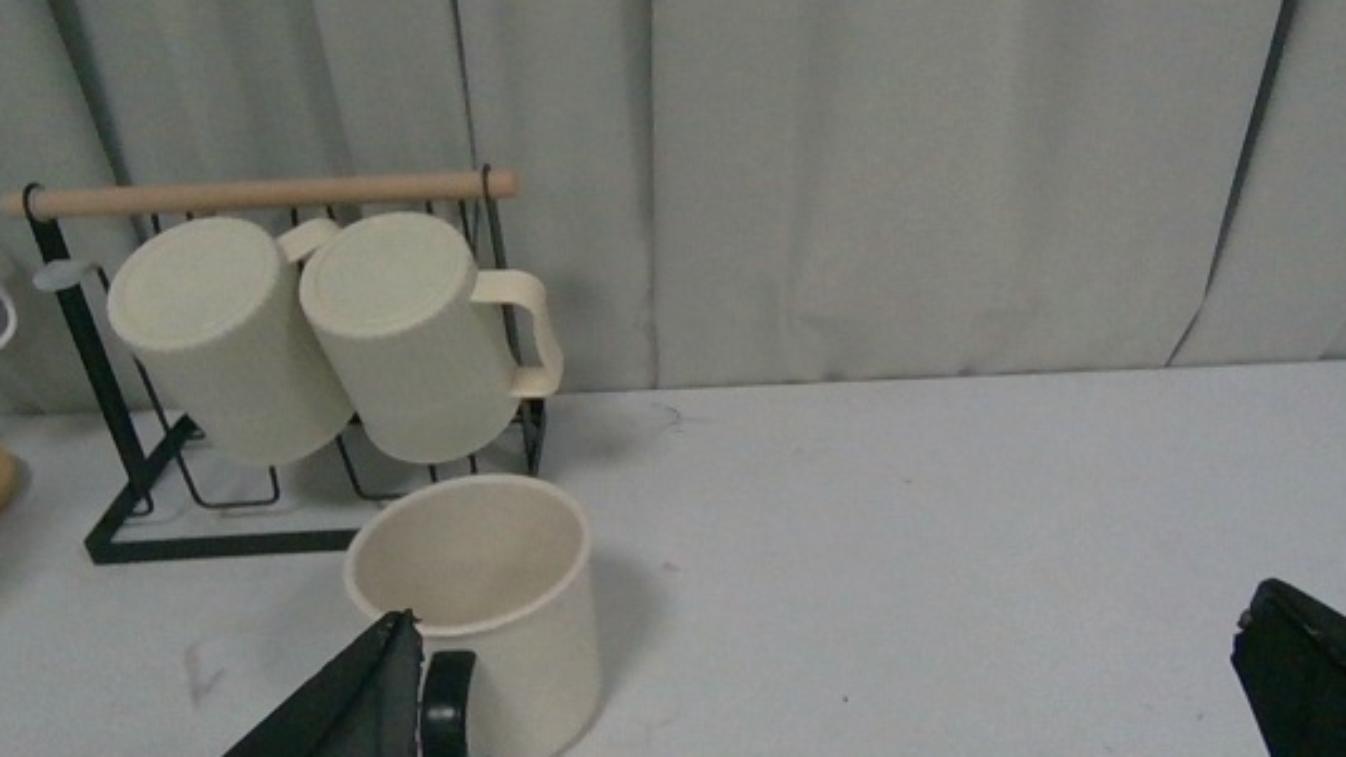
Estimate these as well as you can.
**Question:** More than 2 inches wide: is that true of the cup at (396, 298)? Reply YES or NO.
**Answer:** YES

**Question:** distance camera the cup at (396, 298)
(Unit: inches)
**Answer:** 16.8 inches, roughly.

